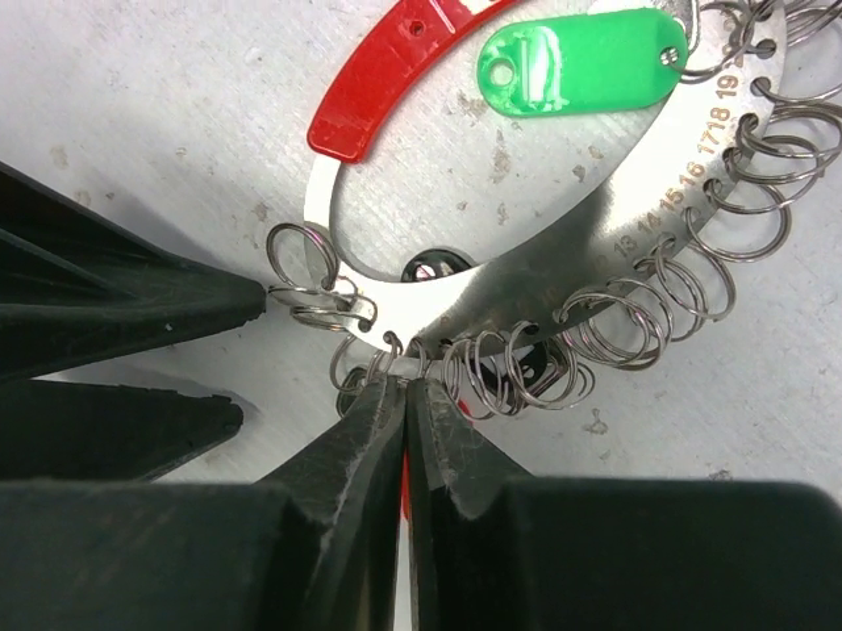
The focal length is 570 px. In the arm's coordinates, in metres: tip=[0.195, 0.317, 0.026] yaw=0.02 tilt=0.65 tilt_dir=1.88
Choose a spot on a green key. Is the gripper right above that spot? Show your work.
Green key: at (576, 65)
Spot straight below the gripper: (418, 362)
Gap right in the image ≈ 0.039 m
Gap up in the image ≈ 0.078 m
Image right, in the arm's axes = (cos(yaw), sin(yaw)) = (cos(0.02), sin(0.02)) = (1.000, 0.020)
Image up, in the arm's axes = (-sin(yaw), cos(yaw)) = (-0.020, 1.000)
Move = gap right × image right + gap up × image up = 0.039 × (1.000, 0.020) + 0.078 × (-0.020, 1.000) = (0.037, 0.079) m
Goal = tip + move = (0.195, 0.317) + (0.037, 0.079) = (0.232, 0.396) m
Distance to move = √(0.037² + 0.079²) = 0.087 m
Lined up (within 0.02 m)? 0.087 ≥ 0.02, so no
